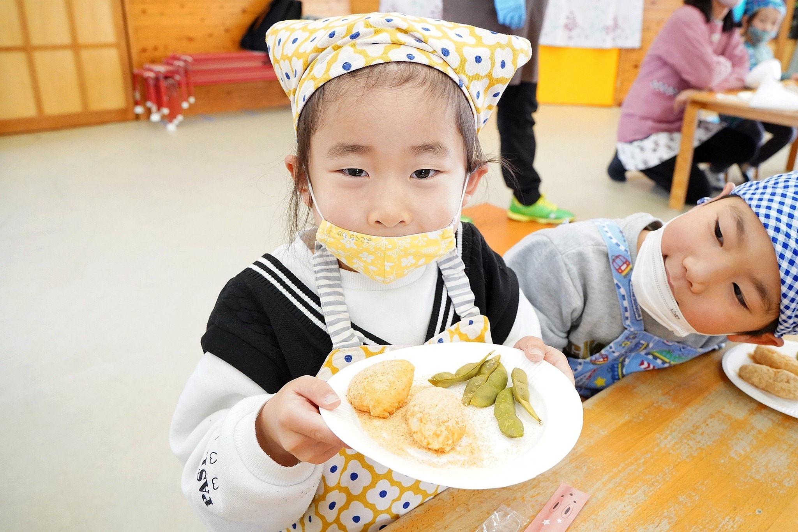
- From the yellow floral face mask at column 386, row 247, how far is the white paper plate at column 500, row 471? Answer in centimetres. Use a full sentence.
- The distance of the yellow floral face mask at column 386, row 247 from the white paper plate at column 500, row 471 is about 21.1 centimeters.
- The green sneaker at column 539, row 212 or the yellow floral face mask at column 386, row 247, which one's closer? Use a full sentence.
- In the depth comparison of the yellow floral face mask at column 386, row 247 and the green sneaker at column 539, row 212, the closer one is the yellow floral face mask.
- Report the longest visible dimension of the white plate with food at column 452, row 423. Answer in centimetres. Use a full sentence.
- The longest side of the white plate with food at column 452, row 423 is approximately 18.4 centimeters.
